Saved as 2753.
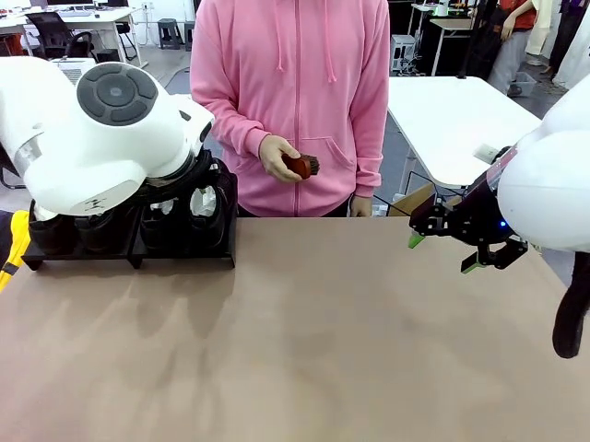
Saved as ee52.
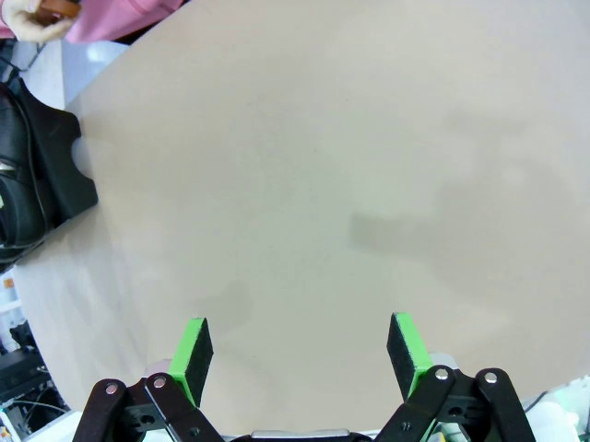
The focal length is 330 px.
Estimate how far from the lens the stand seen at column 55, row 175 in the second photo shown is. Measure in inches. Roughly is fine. about 15 inches
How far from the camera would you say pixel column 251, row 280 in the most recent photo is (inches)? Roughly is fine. about 15 inches
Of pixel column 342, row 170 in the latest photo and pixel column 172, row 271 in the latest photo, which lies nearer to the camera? pixel column 342, row 170 in the latest photo
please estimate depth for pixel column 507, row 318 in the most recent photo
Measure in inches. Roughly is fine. about 11 inches
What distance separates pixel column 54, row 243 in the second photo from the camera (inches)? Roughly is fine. about 20 inches
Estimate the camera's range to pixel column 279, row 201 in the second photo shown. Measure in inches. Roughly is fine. about 14 inches
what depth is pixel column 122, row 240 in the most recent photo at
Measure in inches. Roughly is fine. about 17 inches
